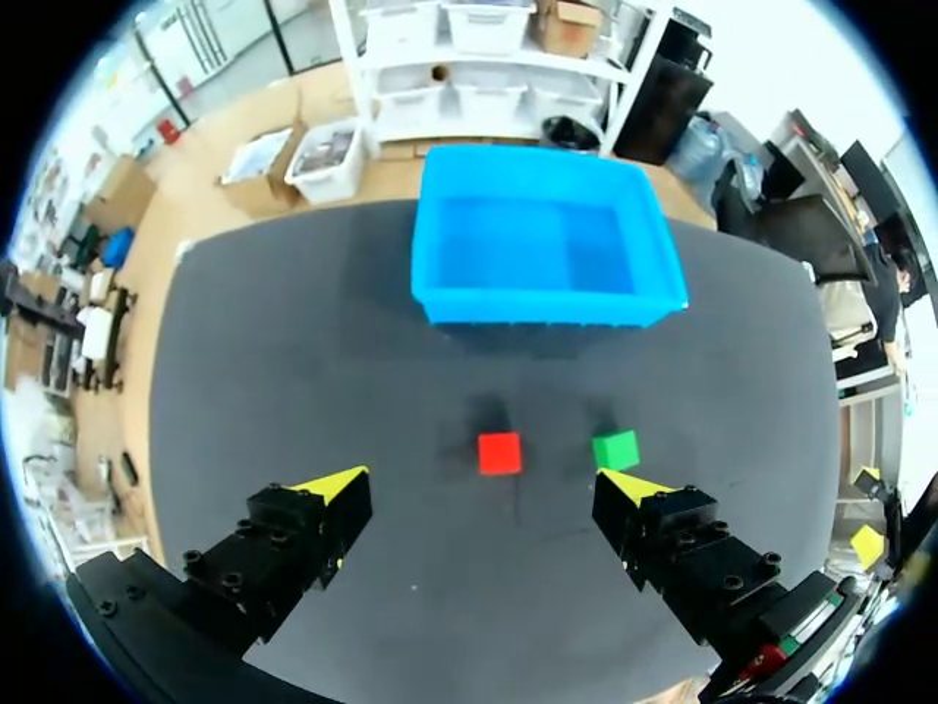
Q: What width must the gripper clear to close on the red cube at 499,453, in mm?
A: I'd put it at 34 millimetres.
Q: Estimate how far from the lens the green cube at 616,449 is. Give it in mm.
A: It's roughly 233 millimetres from the lens.
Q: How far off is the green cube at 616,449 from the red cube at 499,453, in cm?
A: Somewhere around 9.9 centimetres.
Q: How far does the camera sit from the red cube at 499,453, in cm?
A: It's about 22.8 centimetres away.
